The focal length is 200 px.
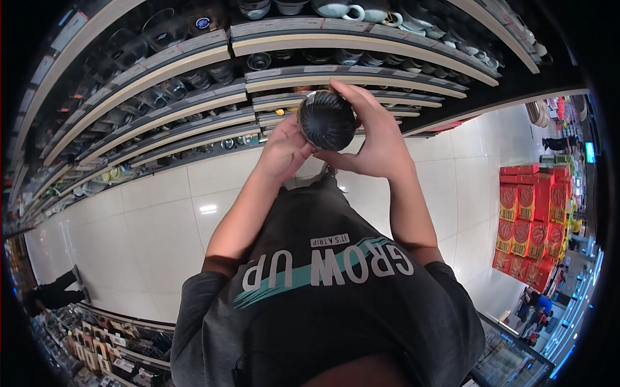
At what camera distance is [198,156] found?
1.15m

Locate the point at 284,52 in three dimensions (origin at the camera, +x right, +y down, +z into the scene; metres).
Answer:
(-0.055, -0.380, 0.400)

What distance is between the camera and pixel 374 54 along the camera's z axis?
1.385 feet

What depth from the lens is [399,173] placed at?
253 millimetres

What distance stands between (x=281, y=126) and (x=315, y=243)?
0.19 m

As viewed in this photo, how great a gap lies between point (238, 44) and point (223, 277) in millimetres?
418

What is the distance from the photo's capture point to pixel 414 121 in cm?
101.5

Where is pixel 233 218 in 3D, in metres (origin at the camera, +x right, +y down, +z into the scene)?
(-0.131, 0.032, 0.346)

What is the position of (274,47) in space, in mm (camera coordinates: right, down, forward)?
(-64, -310, 307)

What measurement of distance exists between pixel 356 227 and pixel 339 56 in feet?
1.53

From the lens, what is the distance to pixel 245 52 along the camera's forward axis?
29.9cm

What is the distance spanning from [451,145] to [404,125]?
0.89 meters

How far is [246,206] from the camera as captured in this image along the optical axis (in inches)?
13.31

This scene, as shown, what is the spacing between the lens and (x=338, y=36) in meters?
0.28

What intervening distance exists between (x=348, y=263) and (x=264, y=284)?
0.11 metres

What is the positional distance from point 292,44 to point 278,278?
413 mm

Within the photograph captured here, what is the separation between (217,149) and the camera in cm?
116.7

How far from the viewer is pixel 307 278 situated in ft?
0.71
